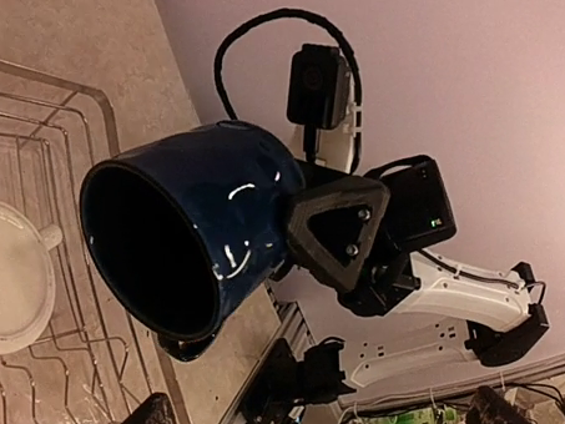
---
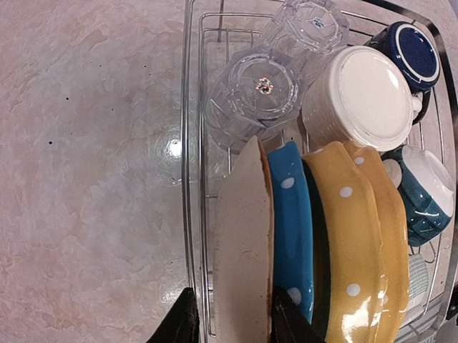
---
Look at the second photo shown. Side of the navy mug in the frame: right.
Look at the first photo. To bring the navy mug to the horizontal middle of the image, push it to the right.
